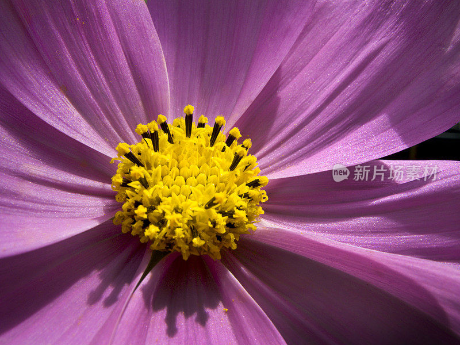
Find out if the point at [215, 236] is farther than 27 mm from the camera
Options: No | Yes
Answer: Yes
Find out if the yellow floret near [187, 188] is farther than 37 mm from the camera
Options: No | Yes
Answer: Yes
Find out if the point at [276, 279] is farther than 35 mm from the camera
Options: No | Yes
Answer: Yes
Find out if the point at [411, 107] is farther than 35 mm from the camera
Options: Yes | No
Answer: Yes
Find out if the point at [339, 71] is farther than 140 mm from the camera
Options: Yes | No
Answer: No
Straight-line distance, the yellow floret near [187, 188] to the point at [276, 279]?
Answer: 1.3 cm.
